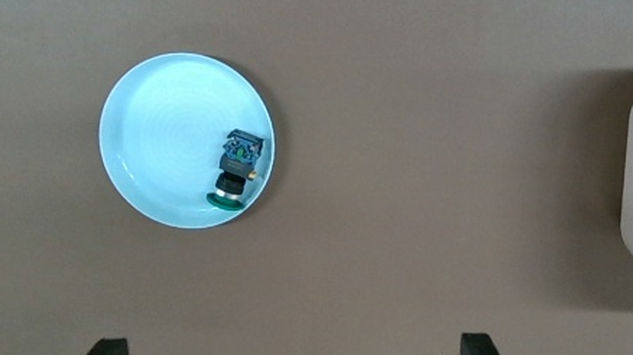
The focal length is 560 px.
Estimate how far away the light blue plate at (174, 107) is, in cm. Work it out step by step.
Real span ~ 18.3 cm
Edges: (187, 54), (187, 227)
Span in pixels = 227 - 54 = 173 px
Depth = focal length * real span / span in pixels = 560 * 18.3 / 173 = 59.2 cm
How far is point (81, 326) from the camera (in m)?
0.65
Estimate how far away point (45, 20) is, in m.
0.58
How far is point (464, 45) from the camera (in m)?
0.55
